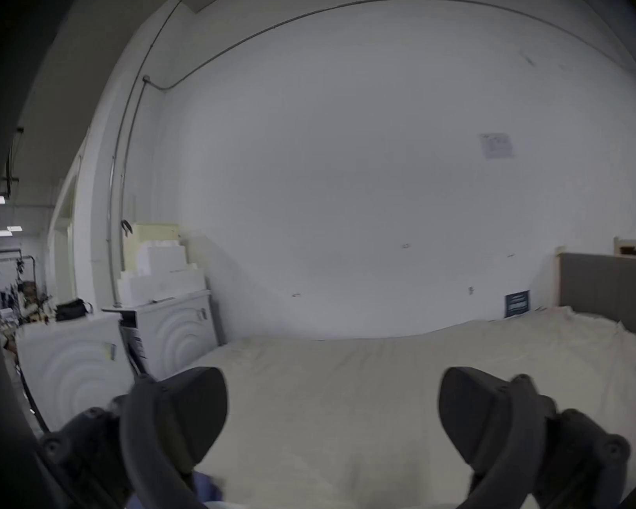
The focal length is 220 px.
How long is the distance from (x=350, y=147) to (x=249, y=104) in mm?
893

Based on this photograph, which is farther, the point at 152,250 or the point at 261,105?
the point at 261,105

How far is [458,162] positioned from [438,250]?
50.6cm

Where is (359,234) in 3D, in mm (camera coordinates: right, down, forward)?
(221, -107, 1161)

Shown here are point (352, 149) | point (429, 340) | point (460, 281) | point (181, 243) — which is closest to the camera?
point (429, 340)

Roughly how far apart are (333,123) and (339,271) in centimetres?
88.1

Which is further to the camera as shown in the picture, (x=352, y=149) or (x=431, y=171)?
(x=352, y=149)

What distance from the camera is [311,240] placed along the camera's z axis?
4.088ft

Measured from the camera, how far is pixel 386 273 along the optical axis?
44.11 inches

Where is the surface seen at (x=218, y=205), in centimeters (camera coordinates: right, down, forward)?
(-70.3, -34.6, 145.5)

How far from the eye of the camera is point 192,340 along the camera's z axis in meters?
1.118

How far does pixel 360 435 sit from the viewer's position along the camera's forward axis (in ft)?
1.364

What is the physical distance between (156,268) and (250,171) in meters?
0.838

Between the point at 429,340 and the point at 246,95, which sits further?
the point at 246,95

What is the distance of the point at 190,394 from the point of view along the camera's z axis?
0.200 feet

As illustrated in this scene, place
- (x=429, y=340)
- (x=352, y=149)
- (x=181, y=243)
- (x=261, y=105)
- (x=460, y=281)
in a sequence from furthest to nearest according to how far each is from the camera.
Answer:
(x=181, y=243) → (x=261, y=105) → (x=352, y=149) → (x=460, y=281) → (x=429, y=340)

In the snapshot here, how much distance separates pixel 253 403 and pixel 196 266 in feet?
3.528

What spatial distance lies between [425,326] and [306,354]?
64.3cm

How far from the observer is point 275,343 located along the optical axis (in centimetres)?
116.6

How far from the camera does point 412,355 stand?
78.7 centimetres

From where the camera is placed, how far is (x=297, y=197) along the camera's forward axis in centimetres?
126.7

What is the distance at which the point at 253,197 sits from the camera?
1362 millimetres

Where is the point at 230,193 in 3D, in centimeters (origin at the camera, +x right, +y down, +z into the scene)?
(-60.5, -41.9, 142.2)
